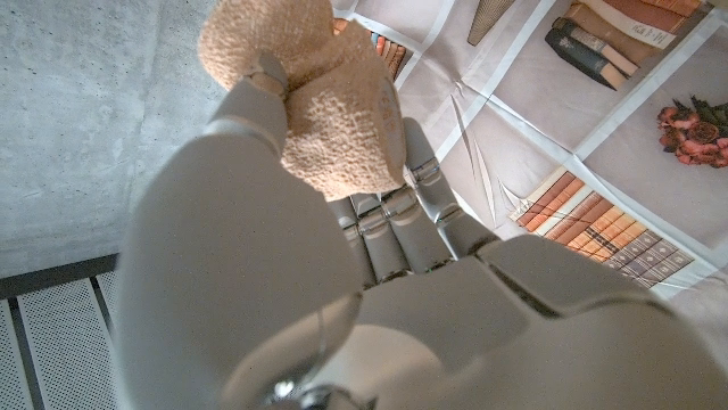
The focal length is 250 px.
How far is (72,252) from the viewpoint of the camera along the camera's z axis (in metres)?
1.030

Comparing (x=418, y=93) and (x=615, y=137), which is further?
(x=418, y=93)

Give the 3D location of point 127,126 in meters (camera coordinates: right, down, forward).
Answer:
(-0.765, -0.256, 0.840)

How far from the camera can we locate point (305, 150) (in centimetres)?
10.9

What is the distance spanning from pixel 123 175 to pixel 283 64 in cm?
119.4

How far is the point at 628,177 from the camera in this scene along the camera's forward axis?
1.159 feet

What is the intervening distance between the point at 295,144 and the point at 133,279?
76 mm

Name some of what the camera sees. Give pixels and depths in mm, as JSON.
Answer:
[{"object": "fuzzy roll", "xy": [324, 104], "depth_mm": 101}]

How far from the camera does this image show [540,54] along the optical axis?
1.261 feet

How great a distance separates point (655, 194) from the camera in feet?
1.118

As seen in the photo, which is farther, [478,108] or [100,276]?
[100,276]

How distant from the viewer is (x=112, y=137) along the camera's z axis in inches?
32.76

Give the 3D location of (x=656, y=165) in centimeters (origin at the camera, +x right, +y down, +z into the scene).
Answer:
(39.7, -5.5, 33.8)

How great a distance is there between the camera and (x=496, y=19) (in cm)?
41.7

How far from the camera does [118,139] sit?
0.850 meters

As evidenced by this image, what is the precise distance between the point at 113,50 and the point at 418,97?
82.5 centimetres

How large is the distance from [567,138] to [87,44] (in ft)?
3.544

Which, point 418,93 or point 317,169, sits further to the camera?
point 418,93
